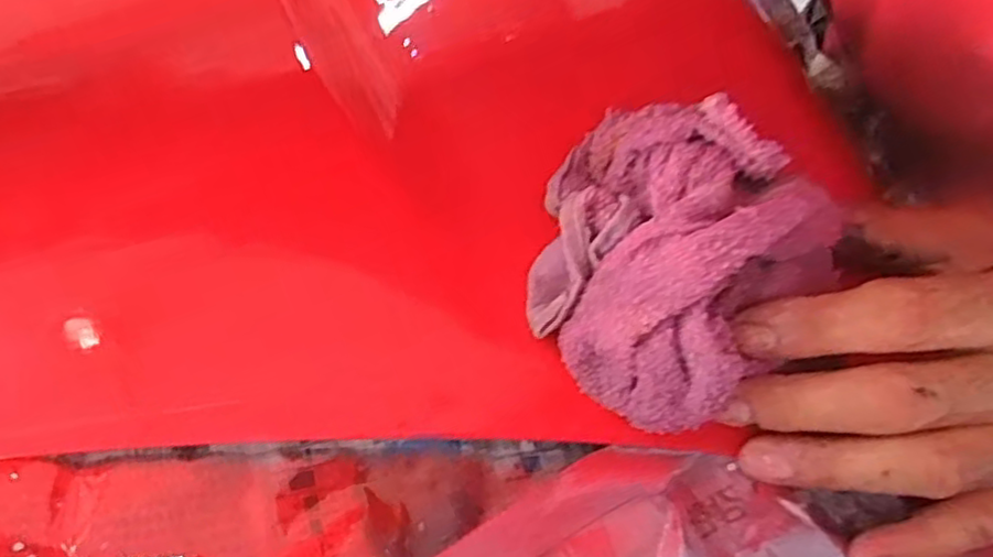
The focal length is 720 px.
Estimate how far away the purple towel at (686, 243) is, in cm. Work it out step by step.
Edge pixels: (782, 150), (568, 373)
Real size ~ 11.0 cm
Apparent size = sqrt((782 - 568)**2 + (373 - 150)**2) = 309 px
Depth = focal length * real size / apparent size = 720 * 11.0 / 309 = 25.6 cm
